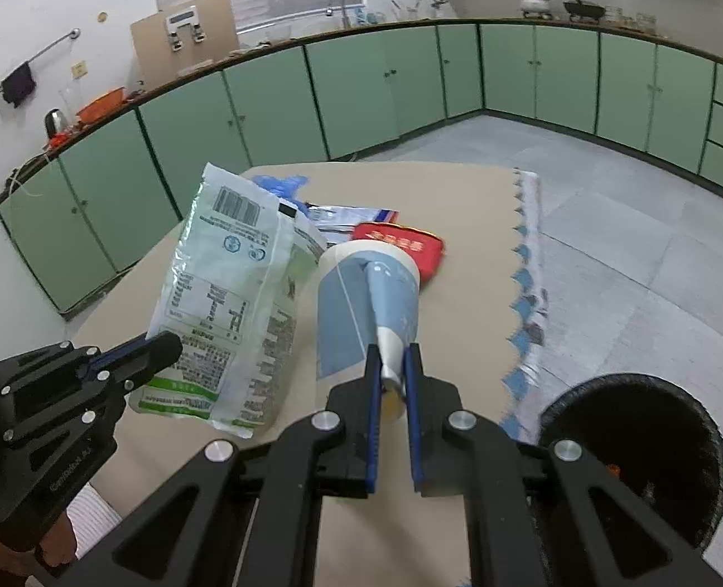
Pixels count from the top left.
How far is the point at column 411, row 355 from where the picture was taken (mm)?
106 mm
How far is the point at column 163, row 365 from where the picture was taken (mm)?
149 mm
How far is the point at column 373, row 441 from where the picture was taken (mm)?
77 mm
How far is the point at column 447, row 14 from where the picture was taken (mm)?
2008 mm
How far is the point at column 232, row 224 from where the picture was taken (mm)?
194 mm
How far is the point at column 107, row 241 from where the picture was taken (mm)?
1284 mm
